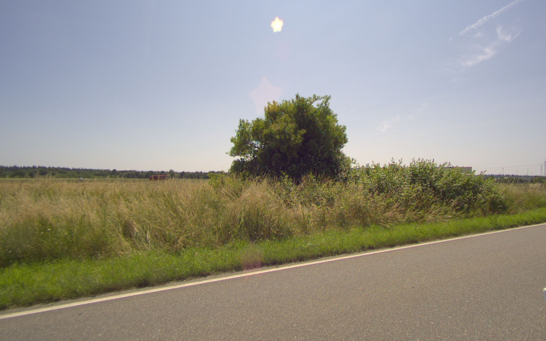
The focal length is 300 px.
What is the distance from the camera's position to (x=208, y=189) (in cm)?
1188

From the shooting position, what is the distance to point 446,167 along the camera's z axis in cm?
1418

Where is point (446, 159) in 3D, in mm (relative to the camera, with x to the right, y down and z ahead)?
(8586, -514, 14746)

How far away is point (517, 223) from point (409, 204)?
3.72m

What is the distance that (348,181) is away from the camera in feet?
41.8

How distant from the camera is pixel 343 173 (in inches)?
574

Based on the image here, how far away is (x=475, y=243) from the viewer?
23.2 ft

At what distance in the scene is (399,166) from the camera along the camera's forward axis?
594 inches

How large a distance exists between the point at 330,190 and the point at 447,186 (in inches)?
239

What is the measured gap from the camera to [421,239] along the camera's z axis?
7633mm

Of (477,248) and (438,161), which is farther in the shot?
(438,161)

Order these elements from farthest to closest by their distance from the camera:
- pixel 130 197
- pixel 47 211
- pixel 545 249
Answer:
pixel 130 197 → pixel 545 249 → pixel 47 211

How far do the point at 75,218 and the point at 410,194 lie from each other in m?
10.8

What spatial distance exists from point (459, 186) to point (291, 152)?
796 cm

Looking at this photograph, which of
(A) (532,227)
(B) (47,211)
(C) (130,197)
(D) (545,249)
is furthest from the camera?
(A) (532,227)

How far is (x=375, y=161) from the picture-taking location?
15039 millimetres

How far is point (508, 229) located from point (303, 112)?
9419mm

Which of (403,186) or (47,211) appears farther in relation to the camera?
(403,186)

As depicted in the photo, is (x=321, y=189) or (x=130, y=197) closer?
(x=130, y=197)

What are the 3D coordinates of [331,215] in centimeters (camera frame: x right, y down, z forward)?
(185, 137, 935)

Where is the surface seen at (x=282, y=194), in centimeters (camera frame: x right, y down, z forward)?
(33, 80, 1043)

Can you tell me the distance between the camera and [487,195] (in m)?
14.6

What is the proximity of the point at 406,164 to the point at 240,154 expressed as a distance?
8754mm
